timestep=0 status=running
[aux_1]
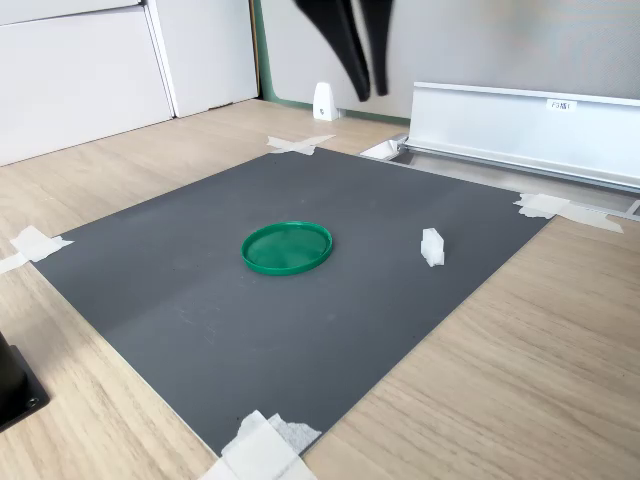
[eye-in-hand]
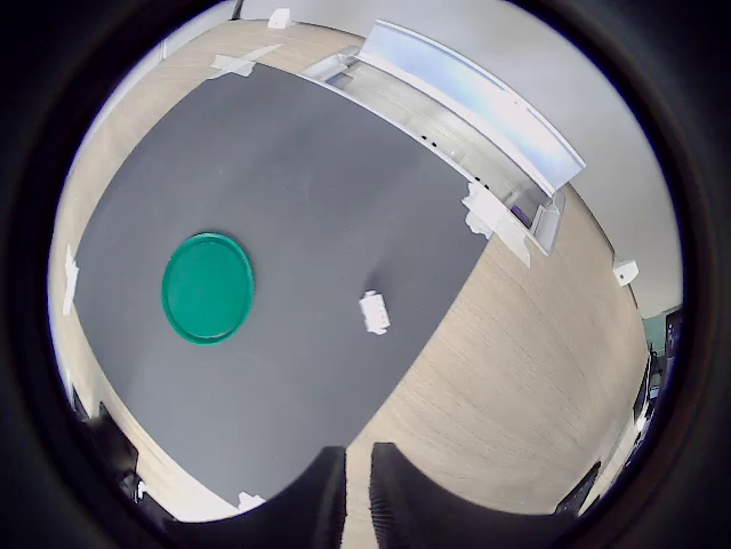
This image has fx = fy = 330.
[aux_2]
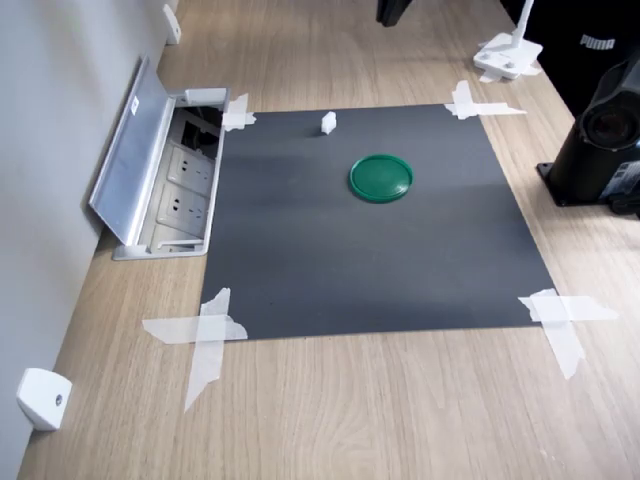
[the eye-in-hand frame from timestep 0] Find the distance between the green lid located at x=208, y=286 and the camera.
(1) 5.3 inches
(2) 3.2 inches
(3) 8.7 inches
3
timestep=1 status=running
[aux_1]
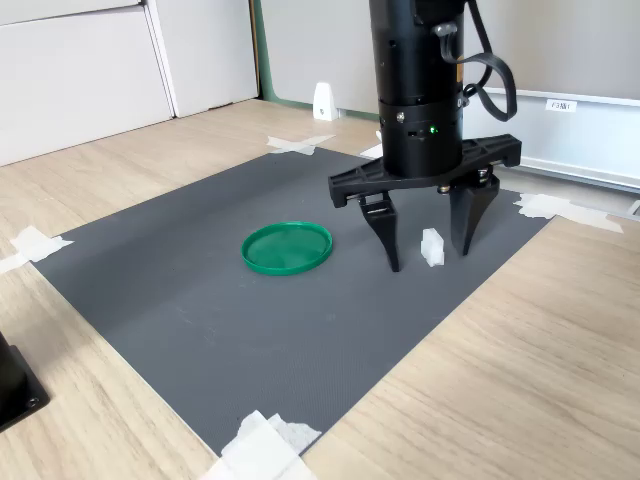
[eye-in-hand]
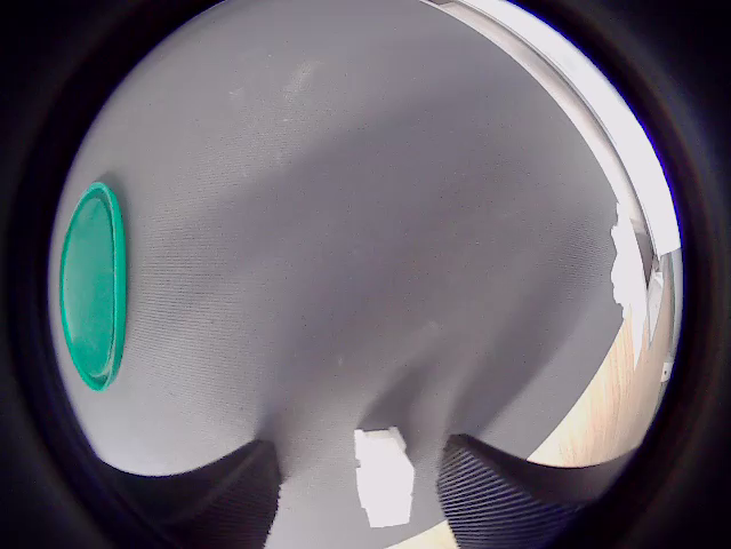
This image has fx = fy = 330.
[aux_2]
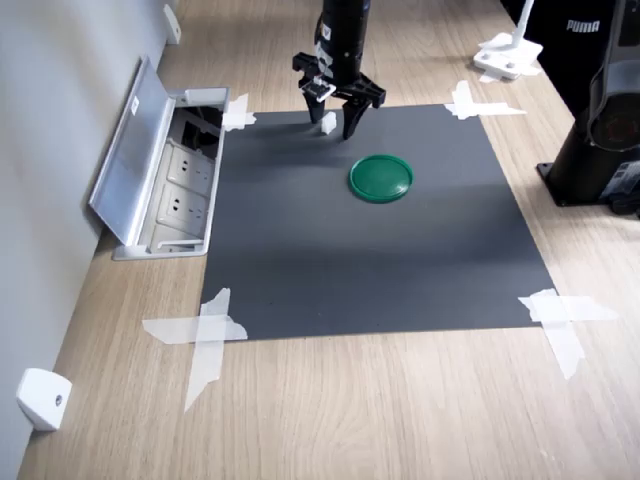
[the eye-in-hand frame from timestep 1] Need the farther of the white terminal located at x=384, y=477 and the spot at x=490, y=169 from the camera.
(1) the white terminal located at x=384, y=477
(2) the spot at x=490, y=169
2
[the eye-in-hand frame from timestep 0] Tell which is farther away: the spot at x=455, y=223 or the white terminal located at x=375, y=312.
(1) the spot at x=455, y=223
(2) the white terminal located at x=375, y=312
1
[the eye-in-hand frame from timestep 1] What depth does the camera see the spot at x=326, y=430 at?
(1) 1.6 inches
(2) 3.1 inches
2
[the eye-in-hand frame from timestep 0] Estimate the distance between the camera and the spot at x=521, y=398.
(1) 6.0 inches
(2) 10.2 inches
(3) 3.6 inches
2
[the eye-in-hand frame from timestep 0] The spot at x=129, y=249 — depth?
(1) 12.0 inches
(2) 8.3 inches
2
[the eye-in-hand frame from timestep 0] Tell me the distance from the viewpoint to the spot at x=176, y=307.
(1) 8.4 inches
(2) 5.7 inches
1
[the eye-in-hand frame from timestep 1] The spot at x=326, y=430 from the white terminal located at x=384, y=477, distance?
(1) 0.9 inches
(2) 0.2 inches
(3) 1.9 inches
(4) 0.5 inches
1
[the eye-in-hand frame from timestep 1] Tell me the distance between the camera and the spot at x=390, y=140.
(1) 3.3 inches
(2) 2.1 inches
1
